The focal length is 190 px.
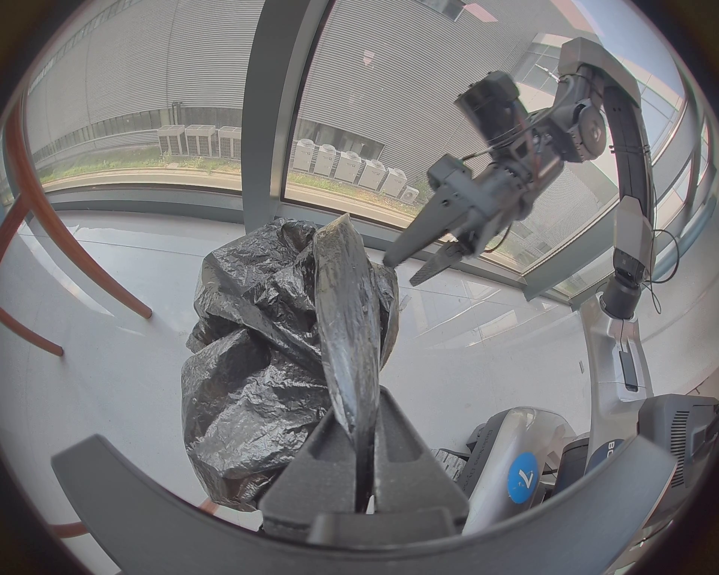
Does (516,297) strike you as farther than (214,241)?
Yes

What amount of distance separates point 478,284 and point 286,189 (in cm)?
88.1

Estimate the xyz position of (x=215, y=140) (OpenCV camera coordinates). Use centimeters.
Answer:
(-38.2, -39.1, 36.2)

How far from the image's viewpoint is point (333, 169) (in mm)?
495

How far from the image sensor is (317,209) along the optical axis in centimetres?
58.7

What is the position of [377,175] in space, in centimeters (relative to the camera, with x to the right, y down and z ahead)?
(5.3, -32.8, 51.9)

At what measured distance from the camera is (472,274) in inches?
33.25

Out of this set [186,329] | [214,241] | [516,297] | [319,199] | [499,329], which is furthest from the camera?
[516,297]

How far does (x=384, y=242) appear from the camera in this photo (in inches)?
25.39

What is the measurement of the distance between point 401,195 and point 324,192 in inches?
9.60

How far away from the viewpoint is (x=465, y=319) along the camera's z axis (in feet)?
2.21

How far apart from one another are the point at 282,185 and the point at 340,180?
0.17 meters

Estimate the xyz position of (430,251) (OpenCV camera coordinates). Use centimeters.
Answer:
(27.3, -14.0, 71.5)

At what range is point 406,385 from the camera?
0.47m

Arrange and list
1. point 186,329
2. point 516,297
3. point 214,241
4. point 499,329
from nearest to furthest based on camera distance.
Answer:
point 186,329 → point 214,241 → point 499,329 → point 516,297

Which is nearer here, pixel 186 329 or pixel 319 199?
pixel 186 329

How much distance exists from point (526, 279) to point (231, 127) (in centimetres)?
156.3

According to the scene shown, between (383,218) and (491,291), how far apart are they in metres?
0.66

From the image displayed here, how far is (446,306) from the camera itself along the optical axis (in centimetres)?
66.9

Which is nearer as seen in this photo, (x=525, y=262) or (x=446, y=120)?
(x=446, y=120)

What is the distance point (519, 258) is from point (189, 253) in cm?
146.4

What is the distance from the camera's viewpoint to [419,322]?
0.59 m

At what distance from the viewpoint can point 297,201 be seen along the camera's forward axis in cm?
56.7
